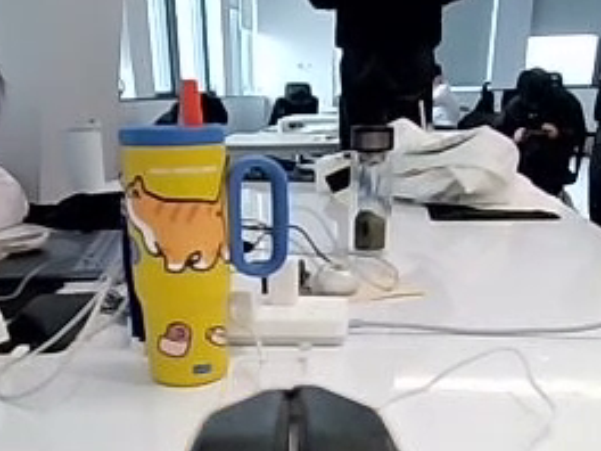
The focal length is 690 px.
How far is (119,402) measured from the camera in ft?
1.762

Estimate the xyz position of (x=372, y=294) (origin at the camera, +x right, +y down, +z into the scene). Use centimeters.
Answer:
(8.7, 8.4, 84.0)

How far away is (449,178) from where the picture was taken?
1.463 metres

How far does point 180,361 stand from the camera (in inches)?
22.21

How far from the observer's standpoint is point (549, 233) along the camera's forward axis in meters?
1.218

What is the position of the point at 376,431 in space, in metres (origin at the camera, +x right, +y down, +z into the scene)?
(0.009, 0.024, 0.079)

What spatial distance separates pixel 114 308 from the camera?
31.26 inches

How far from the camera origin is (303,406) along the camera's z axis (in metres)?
0.086

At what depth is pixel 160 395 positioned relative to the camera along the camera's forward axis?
552 mm

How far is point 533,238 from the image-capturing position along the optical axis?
117.6 cm

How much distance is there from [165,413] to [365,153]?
626mm

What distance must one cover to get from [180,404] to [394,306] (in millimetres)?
333

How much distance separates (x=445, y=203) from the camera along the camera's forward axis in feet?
4.955

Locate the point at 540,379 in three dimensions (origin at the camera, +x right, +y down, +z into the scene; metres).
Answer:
(0.201, 0.128, 0.575)
